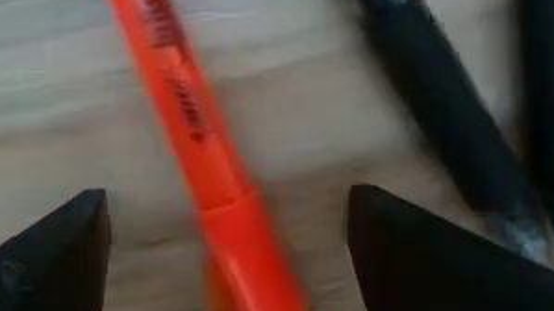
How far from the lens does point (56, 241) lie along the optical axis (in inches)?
3.12

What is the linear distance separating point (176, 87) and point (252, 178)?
0.078 ft

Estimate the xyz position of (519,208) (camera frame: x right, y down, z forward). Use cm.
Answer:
(4.0, 0.8, 10.9)

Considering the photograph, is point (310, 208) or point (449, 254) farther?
point (310, 208)

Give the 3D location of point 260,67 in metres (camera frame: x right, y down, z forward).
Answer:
(-0.003, -0.015, 0.105)

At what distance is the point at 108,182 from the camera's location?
0.103 m

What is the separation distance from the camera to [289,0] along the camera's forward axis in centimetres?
10.4

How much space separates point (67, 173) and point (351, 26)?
5.5cm

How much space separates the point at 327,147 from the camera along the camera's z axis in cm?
10.9

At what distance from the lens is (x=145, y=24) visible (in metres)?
0.092

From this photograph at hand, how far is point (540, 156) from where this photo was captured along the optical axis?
0.368 ft

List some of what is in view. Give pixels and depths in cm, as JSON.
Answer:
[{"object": "orange pen", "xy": [163, 86], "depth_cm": 9.2}]

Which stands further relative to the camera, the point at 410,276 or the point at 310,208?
the point at 310,208

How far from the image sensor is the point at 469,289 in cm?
7.6

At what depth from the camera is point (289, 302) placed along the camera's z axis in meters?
0.100

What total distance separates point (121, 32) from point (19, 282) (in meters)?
0.049
